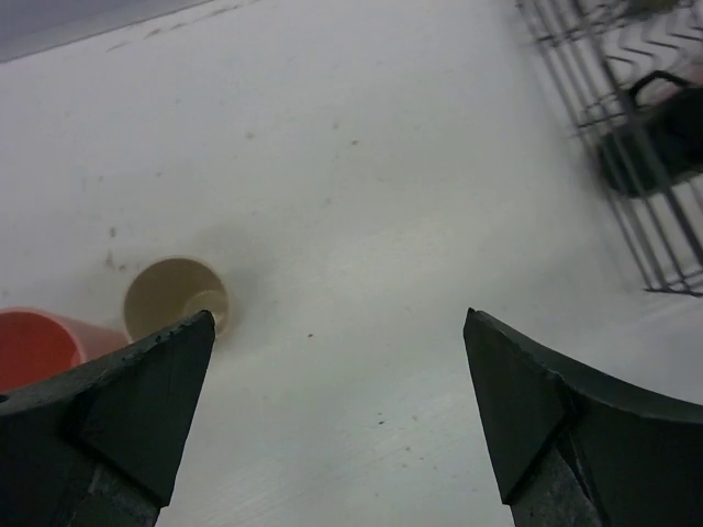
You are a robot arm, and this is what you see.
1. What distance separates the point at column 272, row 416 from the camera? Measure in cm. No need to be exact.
Approximately 40 cm.
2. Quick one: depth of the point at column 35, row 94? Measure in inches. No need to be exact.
Maybe 16 in.
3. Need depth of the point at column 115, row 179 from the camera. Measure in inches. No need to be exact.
Approximately 16 in.
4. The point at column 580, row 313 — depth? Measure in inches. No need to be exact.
Close to 18 in.
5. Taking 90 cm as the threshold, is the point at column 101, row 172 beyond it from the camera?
no
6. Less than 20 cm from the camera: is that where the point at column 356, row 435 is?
no
